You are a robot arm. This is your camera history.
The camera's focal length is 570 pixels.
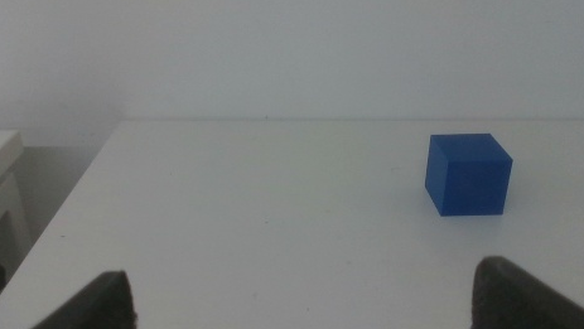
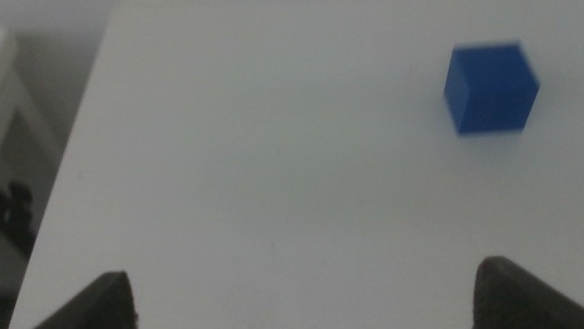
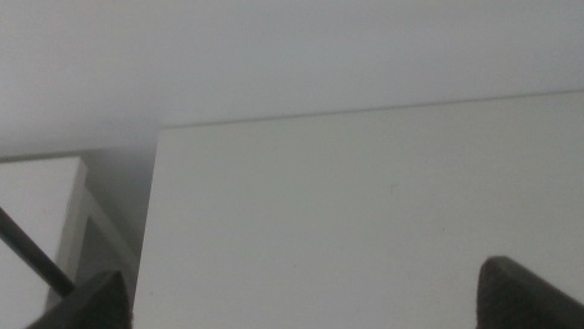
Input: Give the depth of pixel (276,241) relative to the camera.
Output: around 63.8 cm
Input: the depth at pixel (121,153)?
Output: around 79.3 cm
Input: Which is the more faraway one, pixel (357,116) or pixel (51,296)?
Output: pixel (357,116)
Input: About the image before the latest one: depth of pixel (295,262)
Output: around 38.7 cm
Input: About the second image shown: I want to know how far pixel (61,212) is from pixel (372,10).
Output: around 34.3 cm
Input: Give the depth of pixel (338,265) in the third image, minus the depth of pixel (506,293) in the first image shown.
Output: 50.8 cm
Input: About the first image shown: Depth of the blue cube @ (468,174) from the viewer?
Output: around 44.6 cm
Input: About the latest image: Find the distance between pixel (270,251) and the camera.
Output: around 63.1 cm
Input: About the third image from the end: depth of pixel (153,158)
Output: around 57.2 cm
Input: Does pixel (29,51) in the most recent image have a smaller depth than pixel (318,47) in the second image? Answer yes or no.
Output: no
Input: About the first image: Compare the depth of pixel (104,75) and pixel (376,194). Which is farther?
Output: pixel (104,75)
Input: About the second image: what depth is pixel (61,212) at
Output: around 42.5 cm
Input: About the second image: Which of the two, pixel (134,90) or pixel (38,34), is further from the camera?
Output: pixel (38,34)
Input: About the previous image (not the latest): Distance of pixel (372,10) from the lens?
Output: around 56.5 cm
